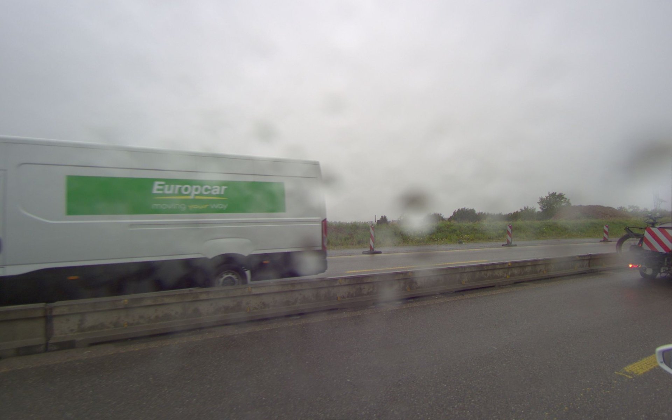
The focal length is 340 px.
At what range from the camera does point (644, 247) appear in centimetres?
736

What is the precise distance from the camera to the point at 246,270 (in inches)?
239

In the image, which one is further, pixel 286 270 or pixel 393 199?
pixel 393 199

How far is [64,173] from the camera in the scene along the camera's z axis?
15.9 ft

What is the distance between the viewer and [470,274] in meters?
7.46

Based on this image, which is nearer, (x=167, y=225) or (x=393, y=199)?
(x=167, y=225)

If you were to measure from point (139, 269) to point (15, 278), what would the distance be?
141cm

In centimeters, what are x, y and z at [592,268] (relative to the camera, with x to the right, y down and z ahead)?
(580, 124, 787)

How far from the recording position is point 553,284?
8.17m

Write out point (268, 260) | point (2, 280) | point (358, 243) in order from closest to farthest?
point (2, 280) → point (268, 260) → point (358, 243)

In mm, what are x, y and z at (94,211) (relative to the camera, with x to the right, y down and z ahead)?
(-3579, -7, 5055)

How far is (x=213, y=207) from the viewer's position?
5.89 meters

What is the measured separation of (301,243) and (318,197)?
96cm

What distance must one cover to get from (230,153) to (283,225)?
1.57m

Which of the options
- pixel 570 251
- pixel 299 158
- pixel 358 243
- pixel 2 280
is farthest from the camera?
pixel 570 251

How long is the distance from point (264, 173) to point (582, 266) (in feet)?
24.4

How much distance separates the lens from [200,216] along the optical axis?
5.75 meters

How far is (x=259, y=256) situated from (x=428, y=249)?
37.8 ft

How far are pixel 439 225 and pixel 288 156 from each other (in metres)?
24.5

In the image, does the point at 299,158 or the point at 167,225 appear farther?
the point at 299,158

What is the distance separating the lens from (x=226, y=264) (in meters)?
5.93

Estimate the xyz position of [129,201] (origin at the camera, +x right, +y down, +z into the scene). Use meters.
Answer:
(-3.20, -0.17, 5.28)

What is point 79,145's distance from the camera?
5.03 metres
